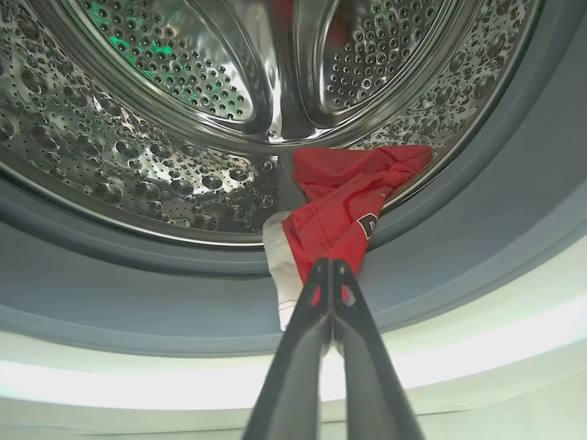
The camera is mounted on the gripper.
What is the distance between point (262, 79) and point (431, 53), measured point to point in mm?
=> approximately 218 mm
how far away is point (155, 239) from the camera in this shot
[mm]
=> approximately 223 mm
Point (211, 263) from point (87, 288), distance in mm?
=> approximately 73 mm
